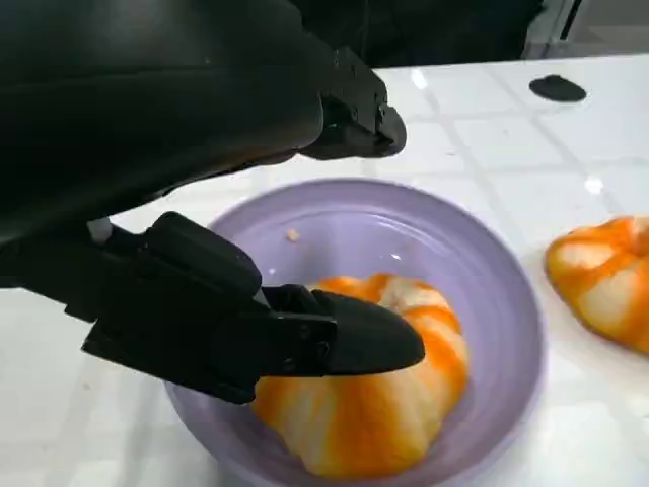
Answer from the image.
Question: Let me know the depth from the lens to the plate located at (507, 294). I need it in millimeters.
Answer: approximately 222 millimeters

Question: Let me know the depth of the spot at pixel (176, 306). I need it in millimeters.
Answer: approximately 88 millimeters

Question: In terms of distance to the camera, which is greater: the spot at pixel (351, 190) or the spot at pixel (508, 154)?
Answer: the spot at pixel (508, 154)

